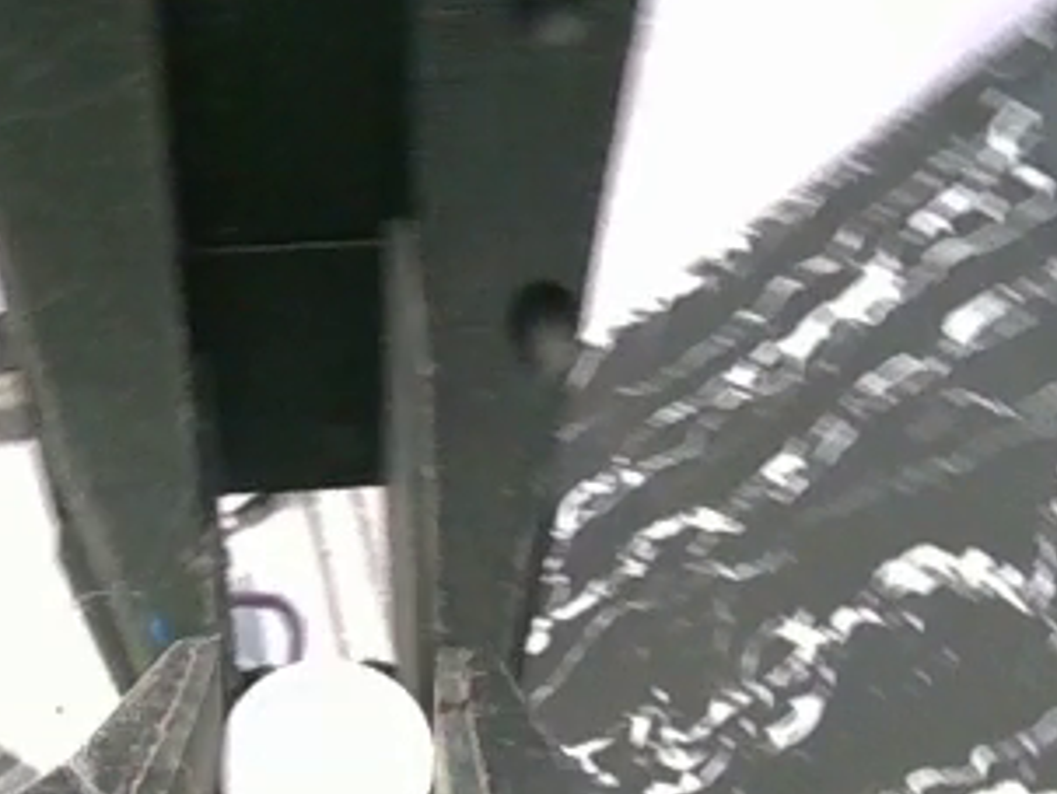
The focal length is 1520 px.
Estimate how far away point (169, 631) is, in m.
0.163
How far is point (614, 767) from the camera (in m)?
0.624
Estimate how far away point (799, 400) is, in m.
0.678
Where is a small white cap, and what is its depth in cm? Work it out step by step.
Location: (327, 750)
Edges: (225, 764), (432, 764)
Apparent span = 432 - 225 = 207 px
Physical span: about 1.5 cm
Distance from the camera = focal length * physical span / apparent span = 1520 * 1.5 / 207 = 11.0 cm
